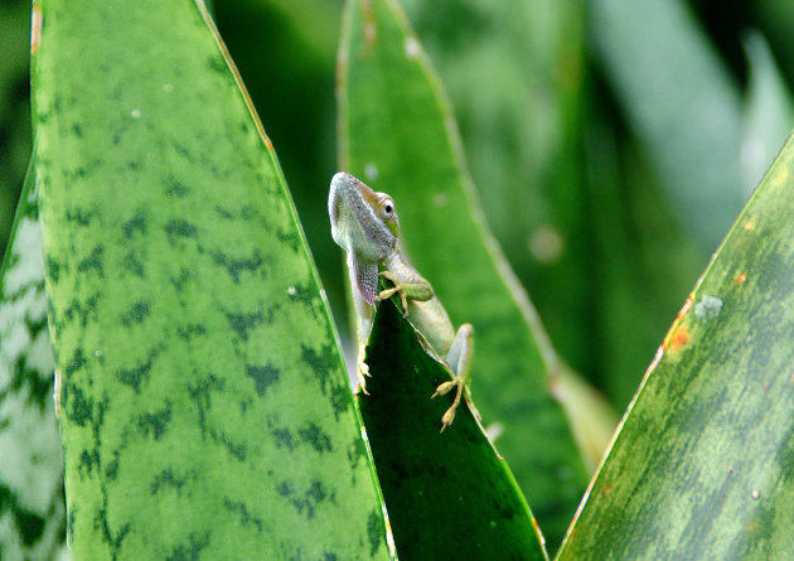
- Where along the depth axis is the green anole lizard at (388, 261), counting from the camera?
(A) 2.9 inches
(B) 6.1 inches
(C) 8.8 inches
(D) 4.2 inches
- C
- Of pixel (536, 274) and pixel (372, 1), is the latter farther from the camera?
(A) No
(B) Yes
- A
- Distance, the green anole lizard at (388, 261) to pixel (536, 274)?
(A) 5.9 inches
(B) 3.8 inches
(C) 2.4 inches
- C
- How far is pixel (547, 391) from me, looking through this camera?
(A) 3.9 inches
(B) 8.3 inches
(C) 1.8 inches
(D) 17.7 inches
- B
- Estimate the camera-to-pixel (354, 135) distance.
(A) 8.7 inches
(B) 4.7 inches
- A
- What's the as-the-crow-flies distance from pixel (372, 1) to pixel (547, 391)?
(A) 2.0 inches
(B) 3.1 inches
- B
